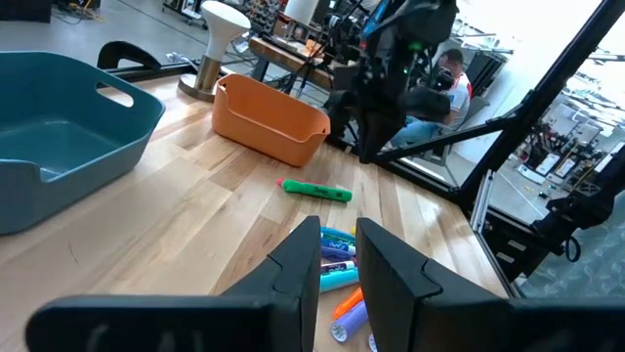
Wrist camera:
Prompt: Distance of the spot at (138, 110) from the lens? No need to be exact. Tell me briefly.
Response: Depth: 36 cm.

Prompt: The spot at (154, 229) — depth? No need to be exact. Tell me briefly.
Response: It's 31 cm away.

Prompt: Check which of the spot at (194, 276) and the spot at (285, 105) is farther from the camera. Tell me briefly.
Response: The spot at (285, 105) is the farther one.

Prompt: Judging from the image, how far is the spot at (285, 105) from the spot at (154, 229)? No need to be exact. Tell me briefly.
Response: Approximately 38 cm.

